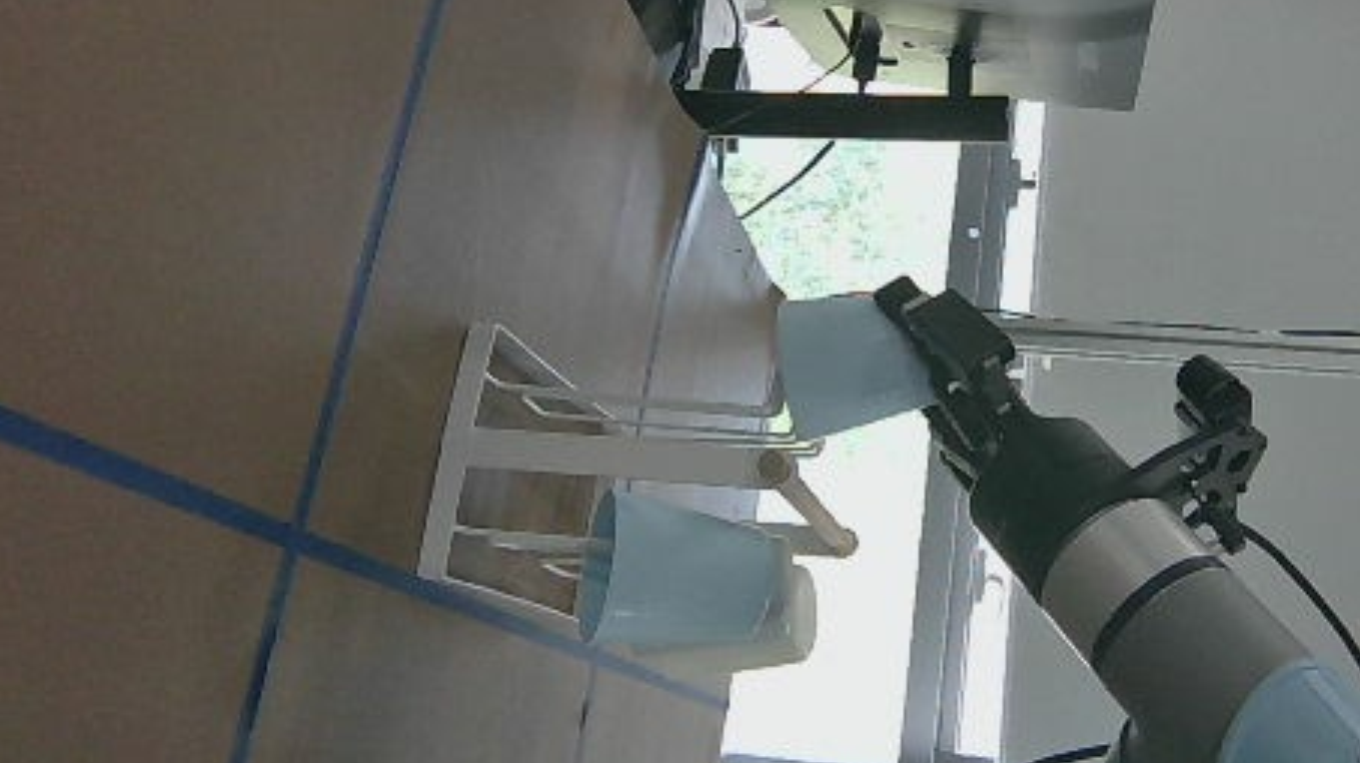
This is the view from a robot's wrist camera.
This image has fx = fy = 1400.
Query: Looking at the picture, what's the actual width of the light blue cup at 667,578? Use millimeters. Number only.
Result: 66
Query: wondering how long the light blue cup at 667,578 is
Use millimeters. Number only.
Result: 93
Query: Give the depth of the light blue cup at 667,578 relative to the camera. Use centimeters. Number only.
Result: 66.5
